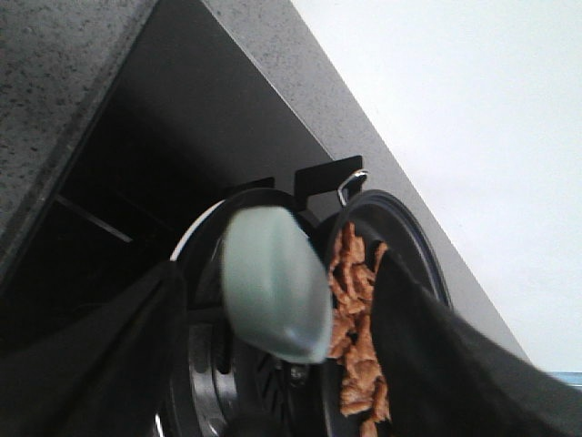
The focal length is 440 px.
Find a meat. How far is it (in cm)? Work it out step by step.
Pixel: (365, 387)
Opposite edges: (357, 236), (359, 412)
Apparent size = √((359 - 357)² + (412 - 236)²) = 176 px
True size ≈ 8.5 cm
Depth = focal length · true size / apparent size = 440 · 8.5 / 176 = 21.2 cm
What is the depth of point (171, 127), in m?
0.239
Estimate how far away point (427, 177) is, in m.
0.544
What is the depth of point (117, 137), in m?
0.210
